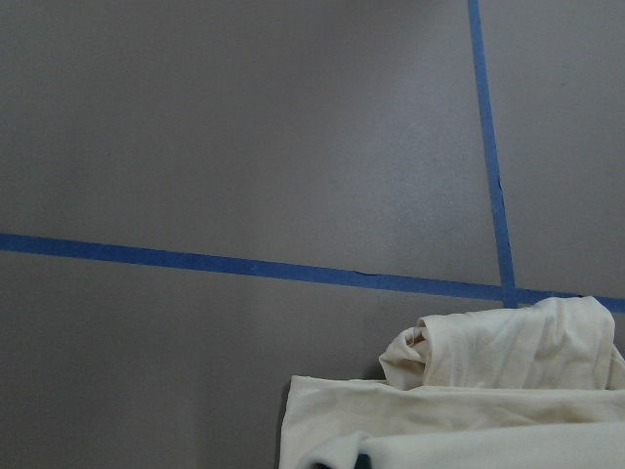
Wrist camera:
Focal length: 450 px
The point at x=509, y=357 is 1.8 cm above the table.
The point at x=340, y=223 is 0.0 cm above the table.
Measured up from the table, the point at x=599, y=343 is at 1.6 cm.
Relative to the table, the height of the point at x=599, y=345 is 1.5 cm.
